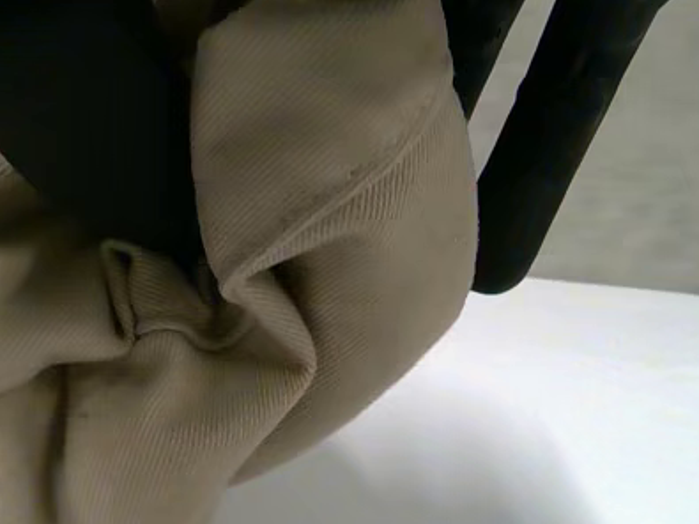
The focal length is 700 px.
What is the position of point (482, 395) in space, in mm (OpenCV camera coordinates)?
(55, 56, 298)

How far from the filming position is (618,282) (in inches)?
21.26

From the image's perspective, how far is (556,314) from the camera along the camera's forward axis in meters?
0.438

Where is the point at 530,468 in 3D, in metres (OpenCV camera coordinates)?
(0.060, 0.069, 0.240)

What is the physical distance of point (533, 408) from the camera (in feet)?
0.956

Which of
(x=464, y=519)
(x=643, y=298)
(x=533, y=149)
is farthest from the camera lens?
(x=643, y=298)

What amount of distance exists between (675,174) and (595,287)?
0.319 ft

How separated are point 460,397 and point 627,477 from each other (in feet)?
0.233

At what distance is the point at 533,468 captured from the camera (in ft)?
0.789

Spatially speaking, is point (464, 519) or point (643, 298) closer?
point (464, 519)

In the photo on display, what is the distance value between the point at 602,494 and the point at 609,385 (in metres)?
0.106

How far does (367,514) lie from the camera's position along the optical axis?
0.202m

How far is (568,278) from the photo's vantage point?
1.773 feet

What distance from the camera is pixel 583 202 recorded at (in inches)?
20.74

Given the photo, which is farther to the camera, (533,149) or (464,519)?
(464,519)

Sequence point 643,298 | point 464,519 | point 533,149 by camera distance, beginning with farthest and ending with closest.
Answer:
point 643,298 > point 464,519 > point 533,149

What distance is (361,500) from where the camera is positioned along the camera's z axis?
0.687 feet

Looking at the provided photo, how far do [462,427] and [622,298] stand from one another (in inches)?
11.01

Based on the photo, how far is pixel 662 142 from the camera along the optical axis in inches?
20.30

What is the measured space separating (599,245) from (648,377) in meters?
0.208

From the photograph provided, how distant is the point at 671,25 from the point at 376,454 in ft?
1.318

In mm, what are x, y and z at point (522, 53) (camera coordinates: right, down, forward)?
(120, -145, 501)
